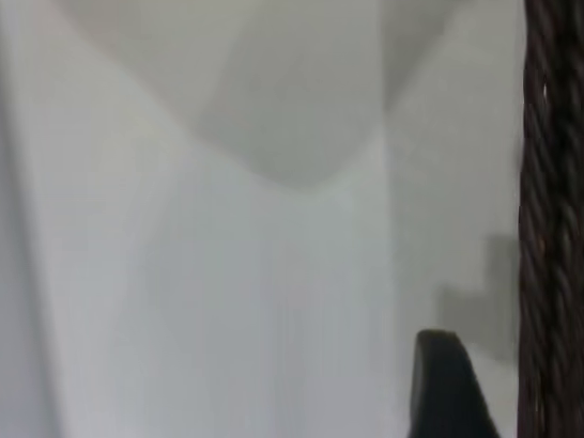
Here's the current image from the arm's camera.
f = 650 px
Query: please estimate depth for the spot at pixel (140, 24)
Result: 0.311 m.
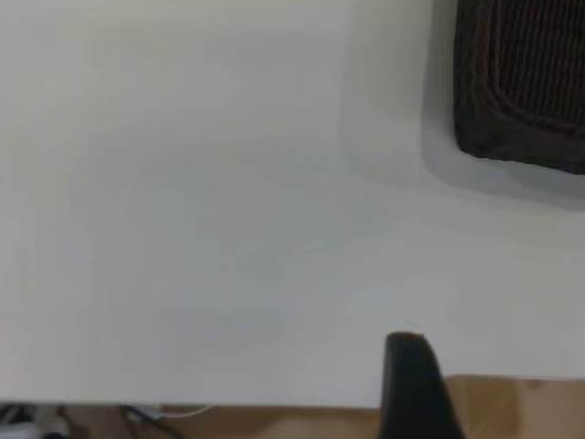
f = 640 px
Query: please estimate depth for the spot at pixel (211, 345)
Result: 0.458 m.
